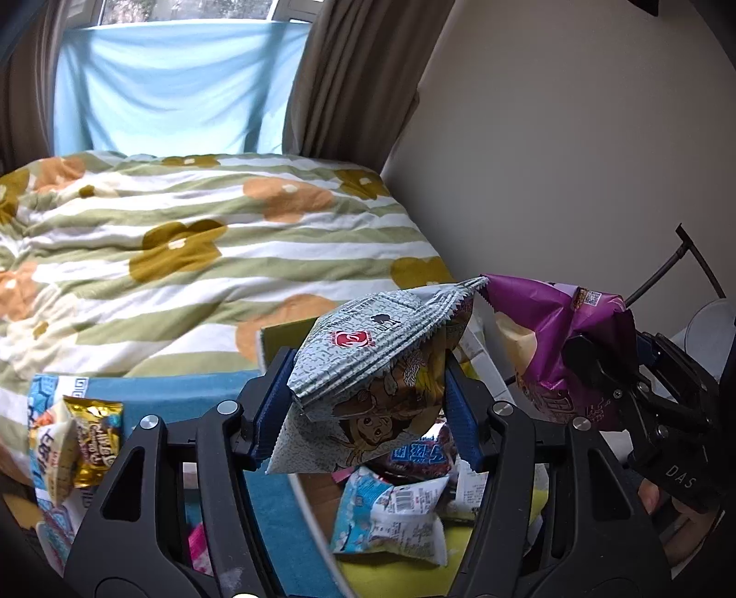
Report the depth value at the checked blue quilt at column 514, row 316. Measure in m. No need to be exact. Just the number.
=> Not in the image.
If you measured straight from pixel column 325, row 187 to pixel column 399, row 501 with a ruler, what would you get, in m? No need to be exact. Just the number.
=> 1.00
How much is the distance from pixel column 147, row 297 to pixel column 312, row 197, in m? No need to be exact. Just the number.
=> 0.61
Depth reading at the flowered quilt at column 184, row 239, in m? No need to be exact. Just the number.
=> 0.65
